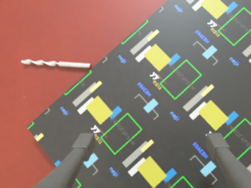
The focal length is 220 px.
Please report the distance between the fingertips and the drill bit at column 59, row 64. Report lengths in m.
0.135

